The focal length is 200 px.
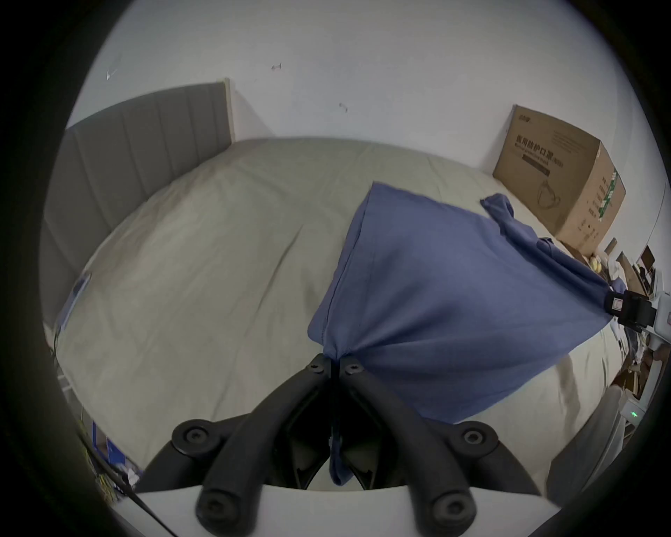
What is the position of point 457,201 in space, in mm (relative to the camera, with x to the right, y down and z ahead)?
(328, -183, 450)

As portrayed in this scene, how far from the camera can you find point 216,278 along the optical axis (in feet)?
0.758

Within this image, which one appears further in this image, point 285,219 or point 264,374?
point 285,219

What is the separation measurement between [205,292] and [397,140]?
104.8 centimetres

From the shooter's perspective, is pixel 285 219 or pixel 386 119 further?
pixel 386 119

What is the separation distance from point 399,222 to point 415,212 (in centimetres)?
6.4

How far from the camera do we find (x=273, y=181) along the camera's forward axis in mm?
427

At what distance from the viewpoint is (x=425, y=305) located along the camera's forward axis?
0.652 feet

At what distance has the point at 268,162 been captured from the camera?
53.9cm

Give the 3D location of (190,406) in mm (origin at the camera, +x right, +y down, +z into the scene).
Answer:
(-139, 131, 125)

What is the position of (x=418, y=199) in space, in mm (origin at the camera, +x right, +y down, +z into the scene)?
(176, -149, 381)

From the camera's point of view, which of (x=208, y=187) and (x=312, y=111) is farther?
(x=312, y=111)

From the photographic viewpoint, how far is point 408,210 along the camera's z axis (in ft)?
1.114

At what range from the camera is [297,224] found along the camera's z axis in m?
0.316

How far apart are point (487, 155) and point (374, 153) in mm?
765

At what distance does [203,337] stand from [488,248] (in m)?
0.456

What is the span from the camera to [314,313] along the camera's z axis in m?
0.212

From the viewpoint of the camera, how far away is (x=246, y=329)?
0.624ft

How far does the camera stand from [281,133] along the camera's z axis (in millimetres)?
849

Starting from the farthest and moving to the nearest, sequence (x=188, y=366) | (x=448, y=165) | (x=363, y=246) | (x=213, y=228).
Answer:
(x=448, y=165), (x=213, y=228), (x=363, y=246), (x=188, y=366)

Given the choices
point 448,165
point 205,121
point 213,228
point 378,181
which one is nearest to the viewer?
point 213,228

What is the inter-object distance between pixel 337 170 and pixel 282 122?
62.9 cm

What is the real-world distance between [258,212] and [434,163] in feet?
2.490
